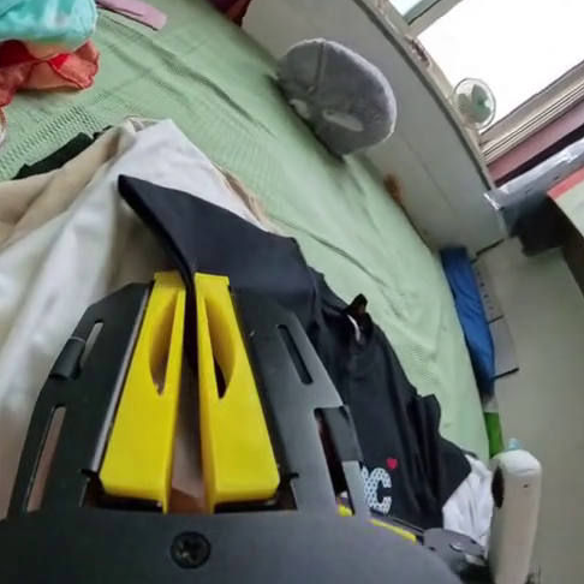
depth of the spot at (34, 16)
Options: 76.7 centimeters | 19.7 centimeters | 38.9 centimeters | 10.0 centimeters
19.7 centimeters
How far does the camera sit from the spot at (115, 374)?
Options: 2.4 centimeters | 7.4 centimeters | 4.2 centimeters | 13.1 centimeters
7.4 centimeters
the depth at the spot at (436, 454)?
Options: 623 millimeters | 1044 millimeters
623 millimeters
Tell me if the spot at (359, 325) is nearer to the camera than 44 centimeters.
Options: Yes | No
No
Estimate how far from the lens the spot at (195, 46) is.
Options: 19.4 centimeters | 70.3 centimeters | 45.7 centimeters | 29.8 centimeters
70.3 centimeters
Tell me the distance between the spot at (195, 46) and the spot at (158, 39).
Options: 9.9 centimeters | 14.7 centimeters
14.7 centimeters
